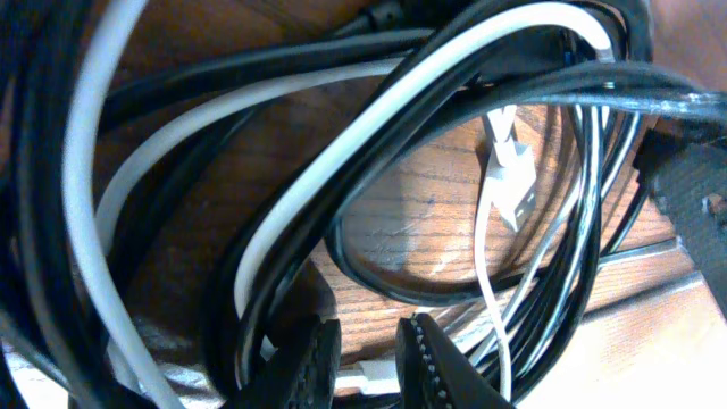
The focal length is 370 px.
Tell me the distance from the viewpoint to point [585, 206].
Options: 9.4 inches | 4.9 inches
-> 4.9 inches
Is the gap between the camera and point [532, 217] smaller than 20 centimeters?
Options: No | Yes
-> Yes
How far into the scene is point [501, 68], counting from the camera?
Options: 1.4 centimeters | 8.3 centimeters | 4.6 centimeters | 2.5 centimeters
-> 8.3 centimeters
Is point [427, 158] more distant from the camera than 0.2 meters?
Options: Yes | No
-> No
